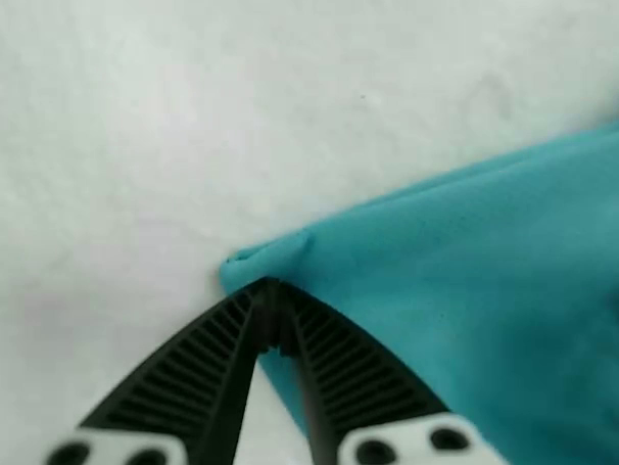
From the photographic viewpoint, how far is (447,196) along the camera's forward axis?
112 mm

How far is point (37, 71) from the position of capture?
0.112 metres

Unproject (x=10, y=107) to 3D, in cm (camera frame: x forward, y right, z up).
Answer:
(11.5, -7.5, 3.1)

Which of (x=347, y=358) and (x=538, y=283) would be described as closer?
(x=347, y=358)

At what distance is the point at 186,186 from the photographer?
118mm

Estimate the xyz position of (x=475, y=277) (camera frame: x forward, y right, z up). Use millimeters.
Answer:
(118, 42, -11)

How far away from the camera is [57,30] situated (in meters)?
0.109

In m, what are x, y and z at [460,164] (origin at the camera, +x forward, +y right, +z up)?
(0.114, 0.037, 0.017)

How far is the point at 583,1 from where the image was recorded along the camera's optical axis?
10.3 cm

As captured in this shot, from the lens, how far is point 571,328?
120 millimetres

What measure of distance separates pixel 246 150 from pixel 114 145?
0.110 ft

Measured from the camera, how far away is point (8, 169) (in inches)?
4.68

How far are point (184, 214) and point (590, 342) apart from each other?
0.360 ft

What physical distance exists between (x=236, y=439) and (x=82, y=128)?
0.083 meters

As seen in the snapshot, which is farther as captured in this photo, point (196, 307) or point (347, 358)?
point (196, 307)

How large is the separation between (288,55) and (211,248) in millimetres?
52

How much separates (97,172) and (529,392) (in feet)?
0.420

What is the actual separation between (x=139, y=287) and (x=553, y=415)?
4.62 inches

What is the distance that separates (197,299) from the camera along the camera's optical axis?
12.6 cm

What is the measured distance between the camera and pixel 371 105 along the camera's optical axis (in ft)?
0.364
